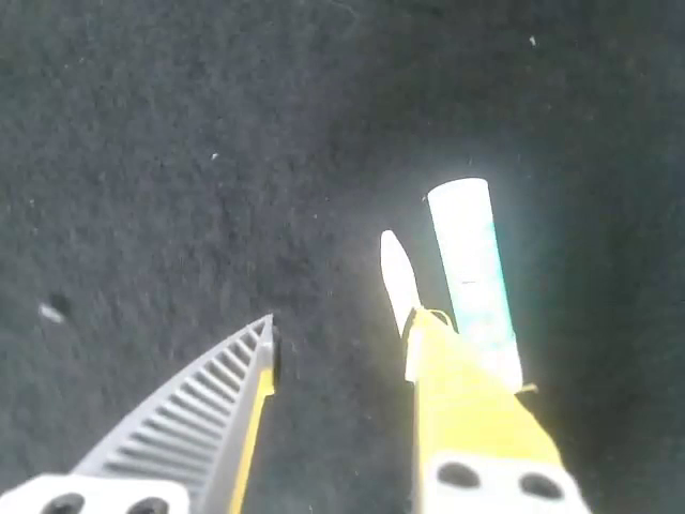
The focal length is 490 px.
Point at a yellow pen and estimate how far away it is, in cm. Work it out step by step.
Location: (397, 276)
Endpoints: (384, 284), (414, 276)
Apparent span = √((414 − 384)² + (284 − 276)²) = 31 px
Physical span ≈ 1.2 cm
Depth = focal length × physical span / apparent span = 490 × 1.2 / 31 = 19.0 cm
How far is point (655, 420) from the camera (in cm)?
20.6
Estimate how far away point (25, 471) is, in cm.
21.9
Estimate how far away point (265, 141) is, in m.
0.168
